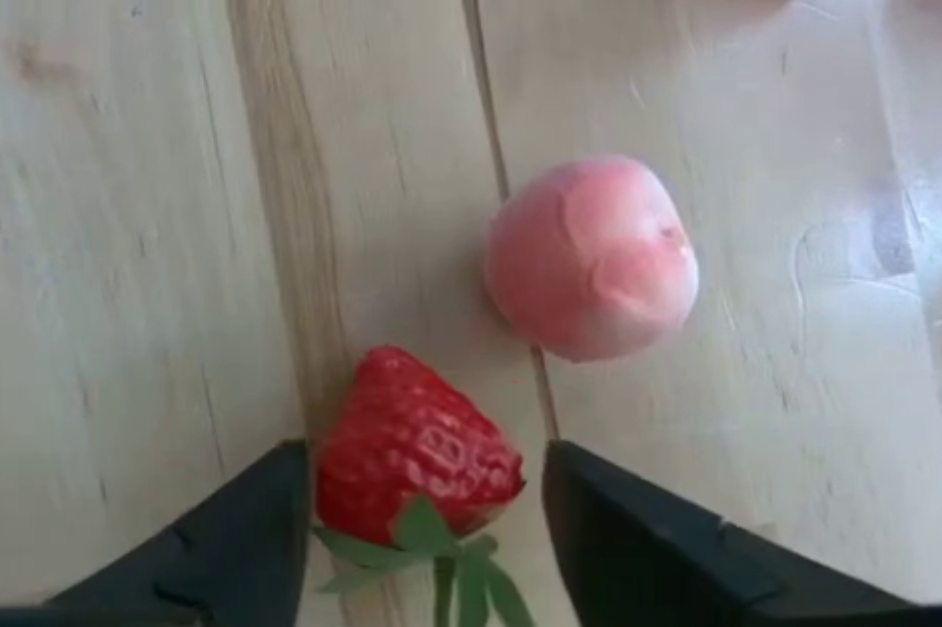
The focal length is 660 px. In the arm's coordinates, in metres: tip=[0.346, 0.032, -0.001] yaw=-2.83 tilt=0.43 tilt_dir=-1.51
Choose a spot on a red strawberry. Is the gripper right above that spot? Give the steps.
Red strawberry: at (414, 446)
Where the gripper would land: (444, 471)
Offset right in the picture ≈ -0.007 m
Offset up in the picture ≈ 0.005 m
Picture right, in the arm's axes = (cos(yaw), sin(yaw)) = (cos(-2.83), sin(-2.83)) = (-0.952, -0.307)
Picture up, in the arm's axes = (-sin(yaw), cos(yaw)) = (0.307, -0.952)
Move = offset right * picture right + offset up * picture up = -0.007 * (-0.952, -0.307) + 0.005 * (0.307, -0.952) = (0.008, -0.003) m
New position = tip + move = (0.346, 0.032) + (0.008, -0.003) = (0.354, 0.029) m
Distance to move = sqrt(0.008^2 + (-0.003)^2) = 0.009 m
Lined up (within 0.02 m)? 0.009 < 0.02, so yes
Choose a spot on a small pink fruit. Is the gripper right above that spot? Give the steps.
Small pink fruit: at (591, 258)
Where the gripper would land: (444, 471)
Offset right in the picture ≈ 0.018 m
Offset up in the picture ≈ 0.032 m
Picture right, in the arm's axes = (cos(yaw), sin(yaw)) = (cos(-2.83), sin(-2.83)) = (-0.952, -0.307)
Picture up, in the arm's axes = (-sin(yaw), cos(yaw)) = (0.307, -0.952)
Move = offset right * picture right + offset up * picture up = 0.018 * (-0.952, -0.307) + 0.032 * (0.307, -0.952) = (-0.007, -0.036) m
New position = tip + move = (0.346, 0.032) + (-0.007, -0.036) = (0.339, -0.004) m
Distance to move = sqrt((-0.007)^2 + (-0.036)^2) = 0.037 m
Lined up (within 0.02 m)? 0.037 >= 0.02, so no
